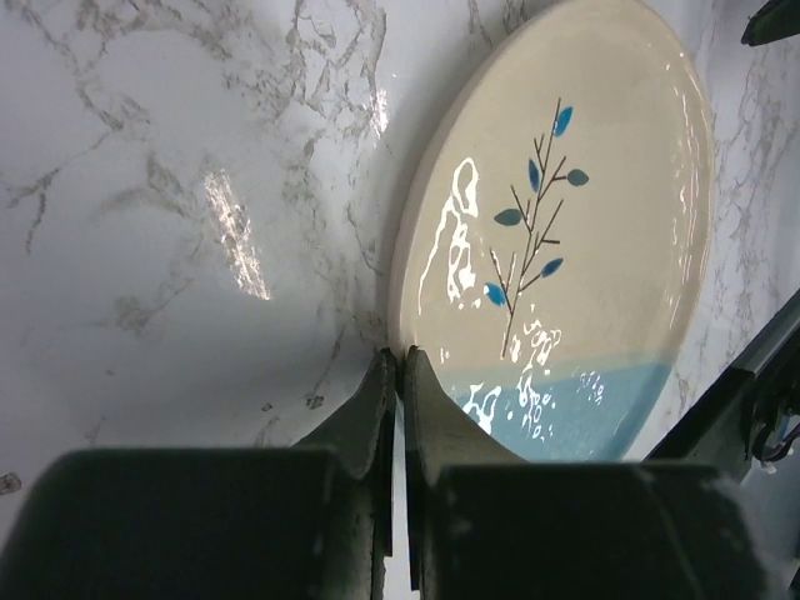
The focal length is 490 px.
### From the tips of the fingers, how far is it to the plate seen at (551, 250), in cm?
8.1 cm

